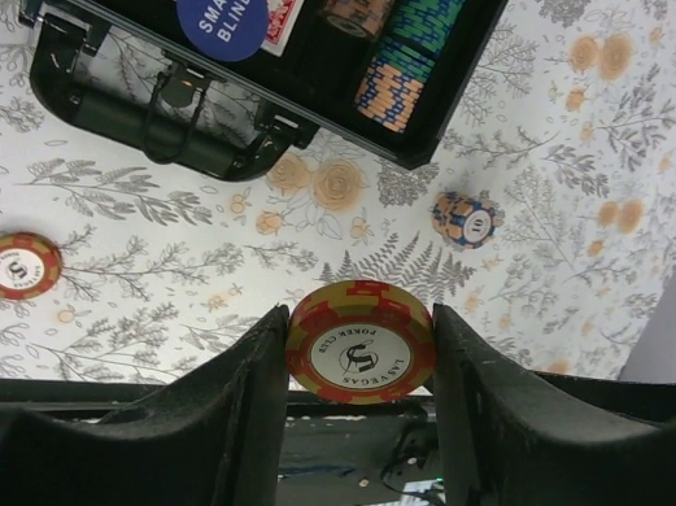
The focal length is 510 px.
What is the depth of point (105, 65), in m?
0.28
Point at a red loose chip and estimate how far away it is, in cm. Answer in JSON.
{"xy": [18, 265], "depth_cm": 29.5}
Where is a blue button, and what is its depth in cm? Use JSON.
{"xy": [223, 12], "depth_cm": 26.3}
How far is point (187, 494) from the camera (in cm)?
6.2
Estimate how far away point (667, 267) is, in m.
0.63
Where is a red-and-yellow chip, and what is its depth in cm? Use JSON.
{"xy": [361, 356], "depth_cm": 13.2}
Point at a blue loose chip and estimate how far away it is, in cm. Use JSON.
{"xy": [467, 218], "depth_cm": 40.7}
